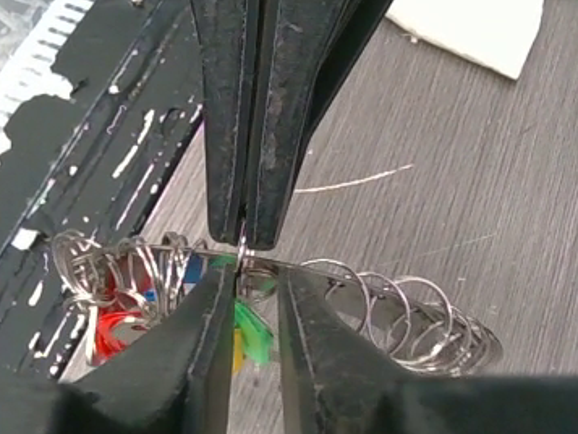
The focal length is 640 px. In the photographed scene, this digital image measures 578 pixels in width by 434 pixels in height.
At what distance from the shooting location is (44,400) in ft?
0.111

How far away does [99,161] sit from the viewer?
37.3 cm

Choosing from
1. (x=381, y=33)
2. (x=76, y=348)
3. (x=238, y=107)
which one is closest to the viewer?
(x=238, y=107)

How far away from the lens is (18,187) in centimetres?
36.3

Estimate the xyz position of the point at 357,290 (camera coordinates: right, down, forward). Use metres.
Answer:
(0.037, 0.040, 0.349)

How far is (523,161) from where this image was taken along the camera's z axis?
38.8 cm

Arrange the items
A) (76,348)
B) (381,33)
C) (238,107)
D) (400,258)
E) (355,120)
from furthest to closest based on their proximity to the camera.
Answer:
(381,33)
(355,120)
(400,258)
(76,348)
(238,107)

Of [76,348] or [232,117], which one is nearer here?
[232,117]

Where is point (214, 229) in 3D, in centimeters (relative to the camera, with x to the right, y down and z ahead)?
(-1.6, 0.3, 13.4)

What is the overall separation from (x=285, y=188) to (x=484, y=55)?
1.062 ft

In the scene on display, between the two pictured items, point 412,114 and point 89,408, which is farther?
point 412,114

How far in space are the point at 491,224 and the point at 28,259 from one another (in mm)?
263

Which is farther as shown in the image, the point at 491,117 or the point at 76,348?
the point at 491,117

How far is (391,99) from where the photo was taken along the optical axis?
401 mm

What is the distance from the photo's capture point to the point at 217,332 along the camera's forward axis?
10.4cm

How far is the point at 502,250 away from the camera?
1.197 feet

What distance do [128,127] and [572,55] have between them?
290mm

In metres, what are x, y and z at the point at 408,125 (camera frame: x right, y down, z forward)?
(0.074, -0.056, 0.394)

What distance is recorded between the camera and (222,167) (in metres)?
0.126

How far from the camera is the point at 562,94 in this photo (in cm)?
40.8

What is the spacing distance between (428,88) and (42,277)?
0.259 meters

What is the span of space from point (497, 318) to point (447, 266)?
0.038 meters
